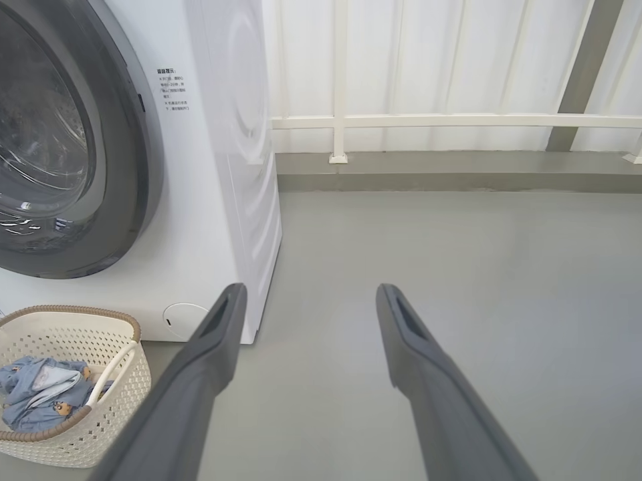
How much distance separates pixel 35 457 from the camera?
0.41m

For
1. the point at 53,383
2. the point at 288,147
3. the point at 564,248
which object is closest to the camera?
the point at 53,383

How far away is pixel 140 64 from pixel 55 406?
1.600ft

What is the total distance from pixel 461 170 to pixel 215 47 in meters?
1.04

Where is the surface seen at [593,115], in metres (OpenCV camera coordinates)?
(0.948, -0.434, 1.174)

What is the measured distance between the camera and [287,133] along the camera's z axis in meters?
1.32

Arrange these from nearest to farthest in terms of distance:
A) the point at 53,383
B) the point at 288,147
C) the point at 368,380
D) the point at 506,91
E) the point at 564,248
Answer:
the point at 53,383 < the point at 368,380 < the point at 564,248 < the point at 506,91 < the point at 288,147

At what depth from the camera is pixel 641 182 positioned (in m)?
1.13

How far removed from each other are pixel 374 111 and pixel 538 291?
0.81 meters

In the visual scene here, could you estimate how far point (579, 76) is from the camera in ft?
3.81

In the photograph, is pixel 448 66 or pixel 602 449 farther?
pixel 448 66

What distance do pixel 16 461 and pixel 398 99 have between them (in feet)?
4.46

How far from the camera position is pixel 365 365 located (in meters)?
0.61

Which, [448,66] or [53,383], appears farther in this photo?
[448,66]

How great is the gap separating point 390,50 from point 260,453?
3.927 ft

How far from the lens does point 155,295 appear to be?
555 millimetres

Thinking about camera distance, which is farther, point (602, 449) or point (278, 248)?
point (278, 248)

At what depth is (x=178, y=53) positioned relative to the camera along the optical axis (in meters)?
0.34

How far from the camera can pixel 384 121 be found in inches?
47.06

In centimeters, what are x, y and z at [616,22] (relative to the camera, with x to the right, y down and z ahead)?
(95.8, -70.6, 106.3)

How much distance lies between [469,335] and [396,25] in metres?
0.98

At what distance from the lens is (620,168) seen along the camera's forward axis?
1183 mm

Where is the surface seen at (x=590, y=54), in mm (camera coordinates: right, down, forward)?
(907, -626, 1121)
